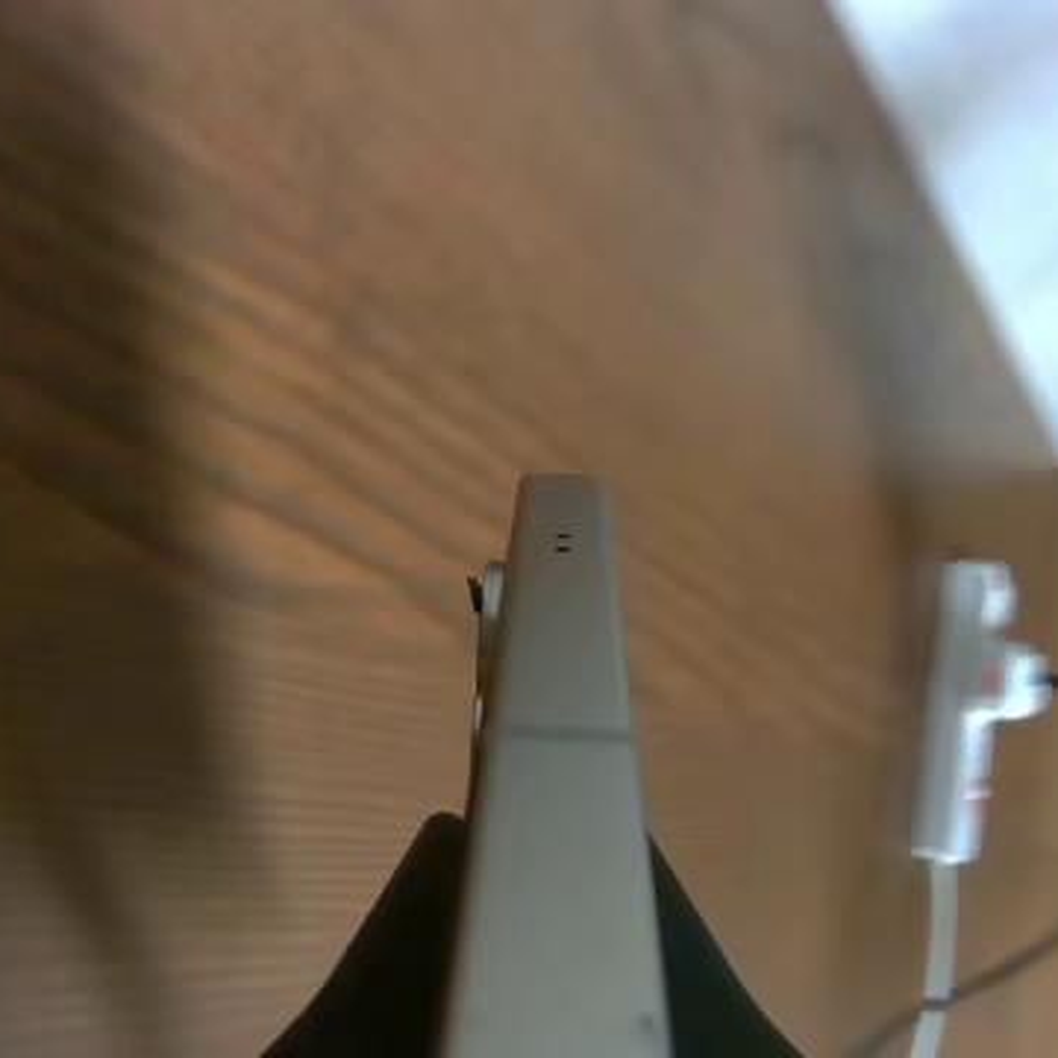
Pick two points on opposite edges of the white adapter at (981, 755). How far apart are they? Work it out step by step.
Physical size ~ 20.5 cm
Edge pixels: (972, 859), (999, 567)
Size in pixels = sqrt((999 - 972)**2 + (859 - 567)**2) = 293 px
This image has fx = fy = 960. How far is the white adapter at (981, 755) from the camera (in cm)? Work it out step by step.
Distance from the camera = focal length * physical size / size in pixels = 960 * 20.5 / 293 = 67.2 cm
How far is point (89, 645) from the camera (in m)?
0.186
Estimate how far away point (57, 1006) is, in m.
0.184
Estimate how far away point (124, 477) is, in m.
0.190
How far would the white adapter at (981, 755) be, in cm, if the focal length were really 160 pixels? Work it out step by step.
Distance from the camera = focal length * physical size / size in pixels = 160 * 20.5 / 293 = 11.2 cm
